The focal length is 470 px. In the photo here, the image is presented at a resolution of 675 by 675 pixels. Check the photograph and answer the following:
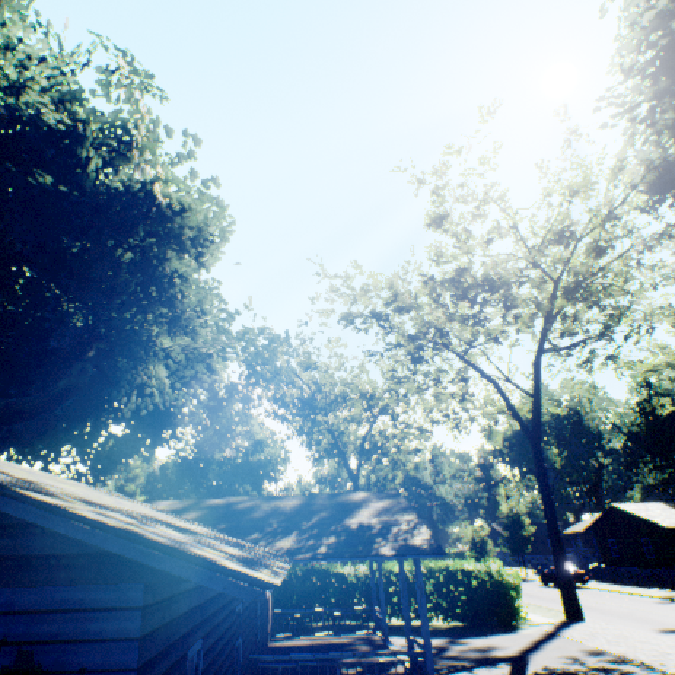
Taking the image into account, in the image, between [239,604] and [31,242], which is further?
[31,242]

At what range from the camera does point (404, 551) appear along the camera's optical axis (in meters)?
13.5

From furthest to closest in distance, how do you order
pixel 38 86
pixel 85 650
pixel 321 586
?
pixel 321 586
pixel 38 86
pixel 85 650

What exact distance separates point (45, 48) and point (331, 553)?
55.8 ft

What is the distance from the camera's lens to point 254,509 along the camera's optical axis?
1723cm

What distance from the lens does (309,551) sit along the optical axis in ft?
44.2

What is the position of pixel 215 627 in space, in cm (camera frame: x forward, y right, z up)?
(785, -215, -501)

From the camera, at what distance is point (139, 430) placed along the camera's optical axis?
944 inches

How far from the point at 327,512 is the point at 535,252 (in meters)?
17.5

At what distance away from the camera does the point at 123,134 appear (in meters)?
19.1

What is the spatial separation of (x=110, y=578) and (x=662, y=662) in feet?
63.4

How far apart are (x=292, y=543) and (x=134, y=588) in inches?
413

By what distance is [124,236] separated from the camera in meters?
18.7

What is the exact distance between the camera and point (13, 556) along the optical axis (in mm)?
4343

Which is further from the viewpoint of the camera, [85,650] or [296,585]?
[296,585]

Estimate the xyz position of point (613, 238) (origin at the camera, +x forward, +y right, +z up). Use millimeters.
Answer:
(26956, 14747, 5373)

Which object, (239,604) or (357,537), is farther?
(357,537)

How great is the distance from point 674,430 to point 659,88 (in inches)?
1974

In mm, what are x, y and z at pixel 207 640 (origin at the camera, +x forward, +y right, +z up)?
(7213, -2096, -4825)

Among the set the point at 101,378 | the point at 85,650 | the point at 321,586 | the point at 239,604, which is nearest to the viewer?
the point at 85,650

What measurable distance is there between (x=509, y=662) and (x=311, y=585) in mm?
11604

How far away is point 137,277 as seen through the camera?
68.2 ft

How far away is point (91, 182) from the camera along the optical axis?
53.9 feet
